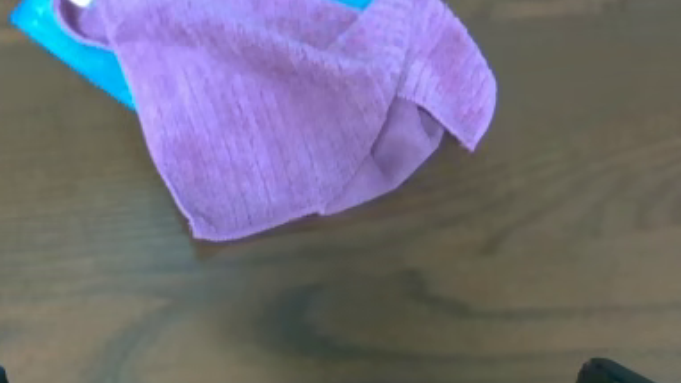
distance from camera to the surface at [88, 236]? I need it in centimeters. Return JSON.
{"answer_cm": 30.0}
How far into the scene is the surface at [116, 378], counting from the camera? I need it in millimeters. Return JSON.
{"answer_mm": 270}
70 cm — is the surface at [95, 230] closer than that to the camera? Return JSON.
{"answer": true}
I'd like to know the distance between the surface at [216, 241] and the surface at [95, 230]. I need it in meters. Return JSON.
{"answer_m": 0.066}
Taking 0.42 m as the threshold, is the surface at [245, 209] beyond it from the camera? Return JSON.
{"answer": false}
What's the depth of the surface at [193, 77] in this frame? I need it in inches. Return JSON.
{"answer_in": 13.1}
